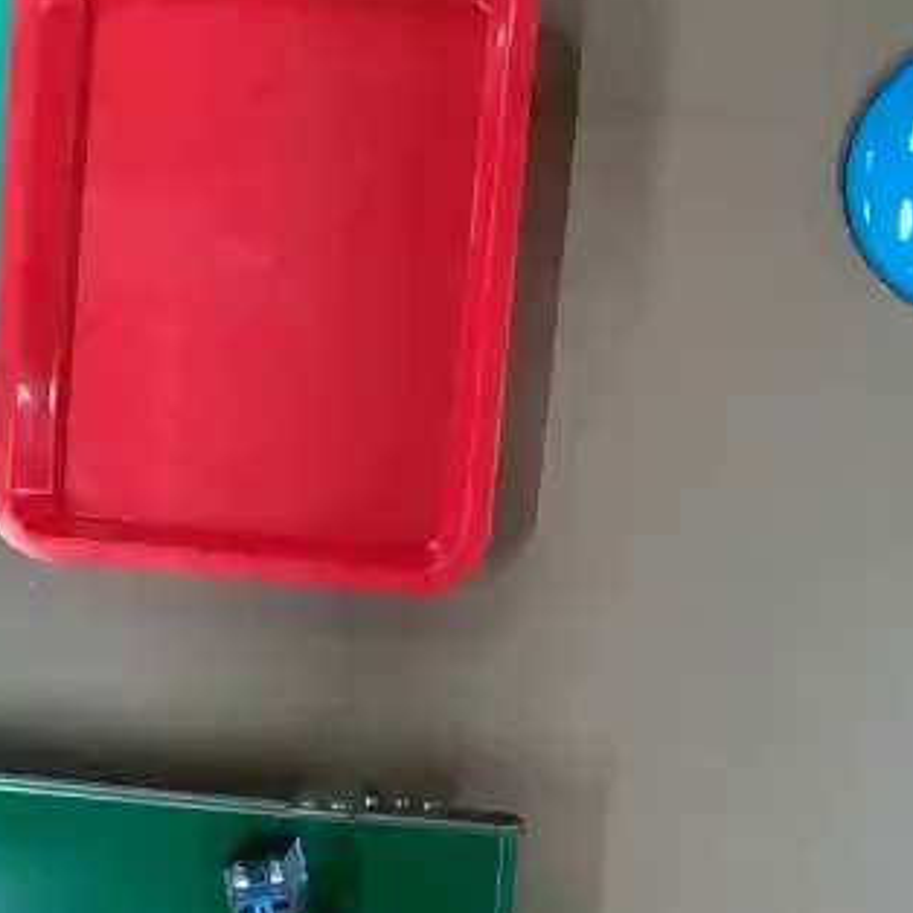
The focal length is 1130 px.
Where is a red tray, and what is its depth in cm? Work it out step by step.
Position in the image: (268, 117)
Opposite edges: (4, 228), (514, 265)
Apparent size = sqrt((514 - 4)**2 + (265 - 228)**2) = 511 px
Actual size ~ 26.1 cm
Distance from the camera = focal length * actual size / apparent size = 1130 * 26.1 / 511 = 57.7 cm
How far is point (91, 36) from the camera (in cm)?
58.9
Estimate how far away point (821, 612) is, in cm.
59.5
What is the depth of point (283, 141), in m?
0.589
